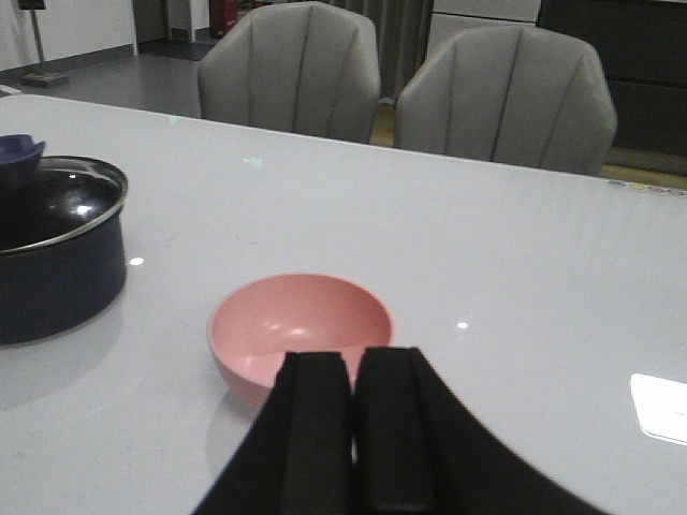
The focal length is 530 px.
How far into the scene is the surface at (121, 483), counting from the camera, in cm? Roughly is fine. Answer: The depth is 33 cm.
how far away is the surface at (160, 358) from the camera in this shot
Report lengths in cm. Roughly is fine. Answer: 43 cm, roughly.
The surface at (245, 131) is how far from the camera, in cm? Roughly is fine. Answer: 95 cm.
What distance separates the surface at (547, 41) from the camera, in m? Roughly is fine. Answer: The depth is 1.22 m.
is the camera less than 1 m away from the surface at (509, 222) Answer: yep
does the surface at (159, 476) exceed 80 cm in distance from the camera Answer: nope
